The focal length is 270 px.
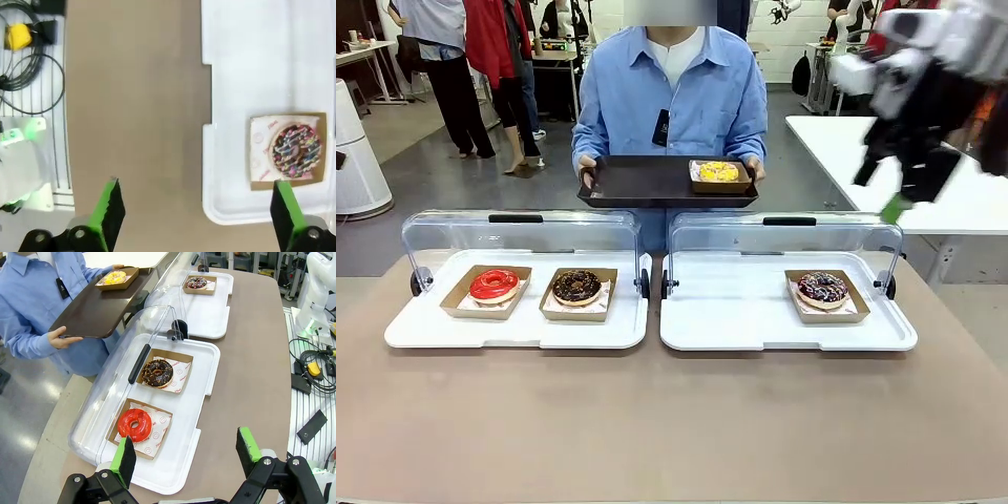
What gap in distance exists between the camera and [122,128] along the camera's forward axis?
0.467 m

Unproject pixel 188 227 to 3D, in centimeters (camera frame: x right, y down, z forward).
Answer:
(3.7, 19.0, 48.7)

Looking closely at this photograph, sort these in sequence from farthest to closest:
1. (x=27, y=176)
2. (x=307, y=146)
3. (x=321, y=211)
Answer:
1. (x=27, y=176)
2. (x=321, y=211)
3. (x=307, y=146)

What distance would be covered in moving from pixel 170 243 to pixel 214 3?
442mm

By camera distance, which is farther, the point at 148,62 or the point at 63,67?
the point at 63,67

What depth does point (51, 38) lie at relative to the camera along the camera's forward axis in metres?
0.578

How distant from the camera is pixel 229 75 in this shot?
0.442m

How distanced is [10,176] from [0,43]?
0.346 m

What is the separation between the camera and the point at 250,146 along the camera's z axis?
45.2 centimetres

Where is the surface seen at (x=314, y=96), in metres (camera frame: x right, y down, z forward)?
(0.263, -0.051, 0.442)

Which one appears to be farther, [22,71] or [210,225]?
[22,71]

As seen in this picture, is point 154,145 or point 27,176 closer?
point 154,145

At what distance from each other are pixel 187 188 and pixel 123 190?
113 millimetres

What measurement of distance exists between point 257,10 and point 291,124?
205 millimetres

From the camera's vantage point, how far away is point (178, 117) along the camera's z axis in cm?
46.1

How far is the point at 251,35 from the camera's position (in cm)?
43.1

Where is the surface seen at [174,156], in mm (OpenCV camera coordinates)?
(10, 53, 470)

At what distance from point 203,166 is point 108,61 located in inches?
9.46

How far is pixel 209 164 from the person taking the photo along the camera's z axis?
44.8 cm

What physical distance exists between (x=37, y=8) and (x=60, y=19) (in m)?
0.071

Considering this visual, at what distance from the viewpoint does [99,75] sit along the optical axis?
45.6 cm

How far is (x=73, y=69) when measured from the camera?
45.6cm

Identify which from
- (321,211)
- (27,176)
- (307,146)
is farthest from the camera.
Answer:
(27,176)
